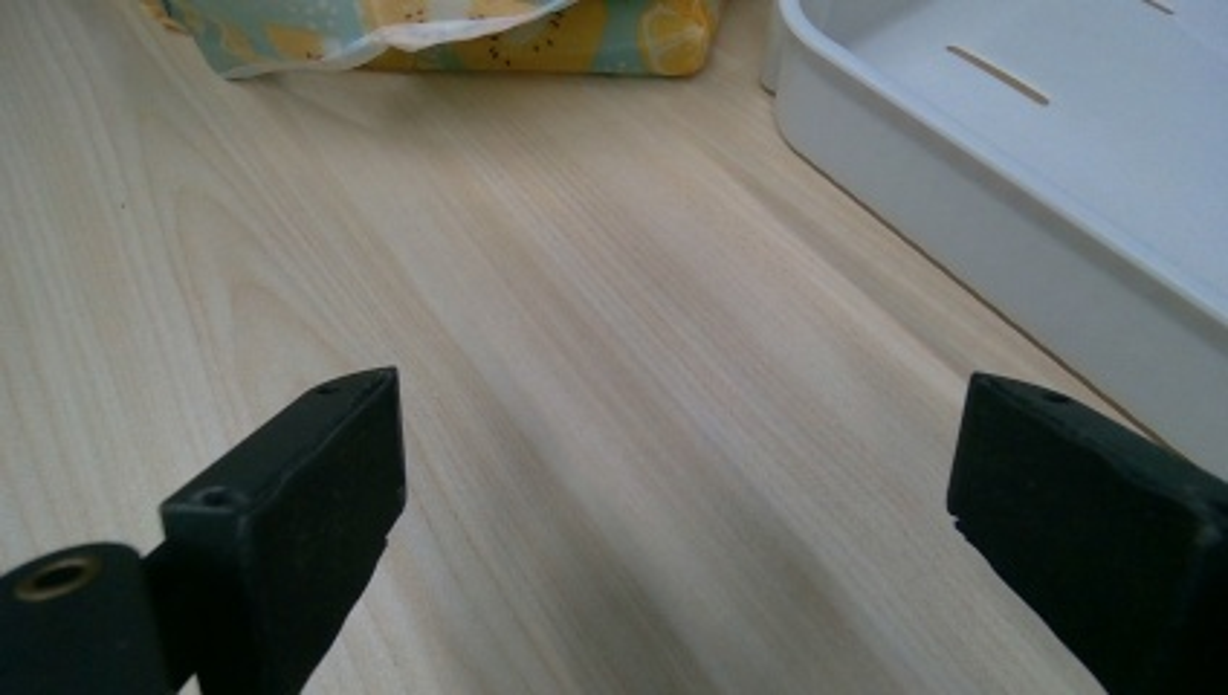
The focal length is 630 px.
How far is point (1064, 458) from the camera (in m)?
0.07
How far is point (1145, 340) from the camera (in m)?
0.12
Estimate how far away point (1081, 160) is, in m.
0.17
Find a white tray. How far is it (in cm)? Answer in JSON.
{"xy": [1012, 120], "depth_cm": 17.8}
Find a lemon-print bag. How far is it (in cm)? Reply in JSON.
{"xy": [632, 36], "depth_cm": 18.1}
